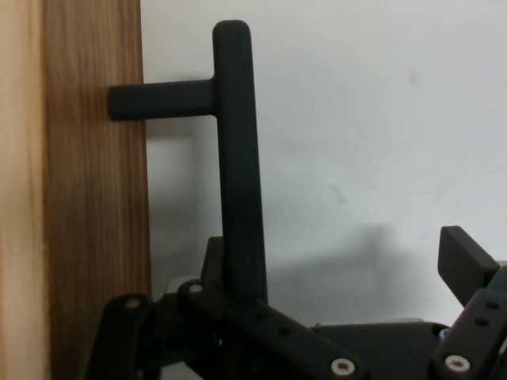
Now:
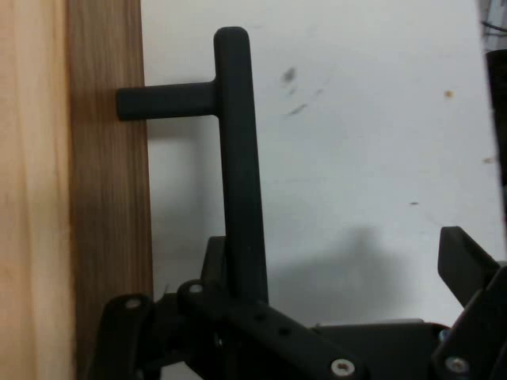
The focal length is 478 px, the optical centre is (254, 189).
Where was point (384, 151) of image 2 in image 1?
out of view
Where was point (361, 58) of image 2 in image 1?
out of view
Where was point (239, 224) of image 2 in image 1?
moved
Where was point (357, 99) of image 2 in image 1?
out of view
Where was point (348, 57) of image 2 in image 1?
out of view
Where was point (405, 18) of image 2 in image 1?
out of view
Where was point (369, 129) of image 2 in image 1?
out of view
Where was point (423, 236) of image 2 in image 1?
out of view
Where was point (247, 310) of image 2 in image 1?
on the gripper
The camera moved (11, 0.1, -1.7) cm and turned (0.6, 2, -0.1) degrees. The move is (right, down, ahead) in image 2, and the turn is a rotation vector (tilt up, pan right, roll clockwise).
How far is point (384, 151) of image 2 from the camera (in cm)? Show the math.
Same point in image 1: out of view, so can't triangulate
Depth by eye ≈ 25.2 cm
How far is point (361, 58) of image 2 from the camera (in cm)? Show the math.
Same point in image 1: out of view, so can't triangulate
Depth by eye ≈ 26.0 cm
